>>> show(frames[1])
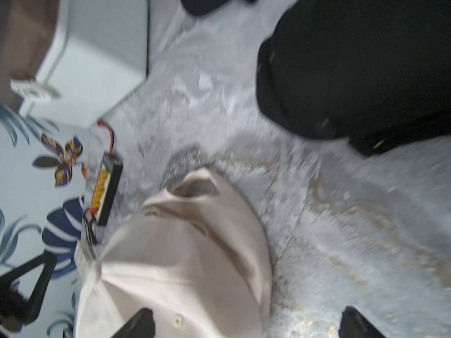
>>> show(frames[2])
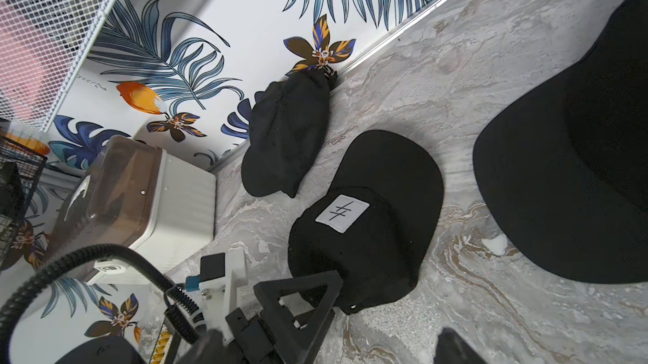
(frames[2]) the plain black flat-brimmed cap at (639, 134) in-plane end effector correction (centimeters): 20.8 to the right / 3.1 up
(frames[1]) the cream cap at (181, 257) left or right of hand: left
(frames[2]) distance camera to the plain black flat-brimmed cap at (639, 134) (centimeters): 19.1
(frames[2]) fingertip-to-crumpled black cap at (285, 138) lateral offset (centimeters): 7.4 to the left
